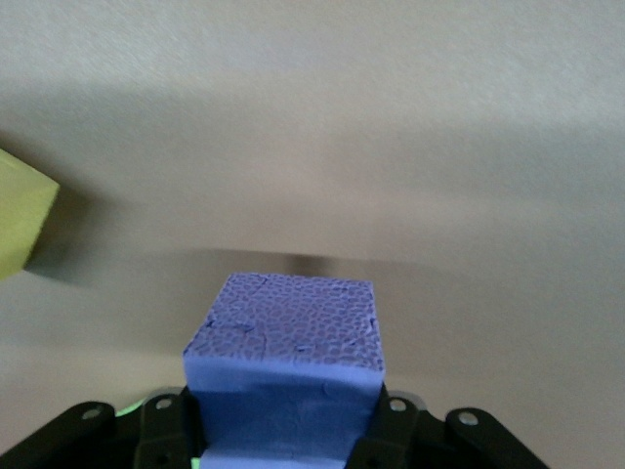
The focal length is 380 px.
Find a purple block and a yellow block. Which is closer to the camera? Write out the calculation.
Purple block: at (283, 359), depth: about 11.3 cm
Yellow block: at (26, 191), depth: about 17.4 cm
Comparison: 11.3 < 17.4
Answer: purple block
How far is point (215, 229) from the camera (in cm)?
19.7
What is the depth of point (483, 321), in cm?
21.1
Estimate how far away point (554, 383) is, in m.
0.22
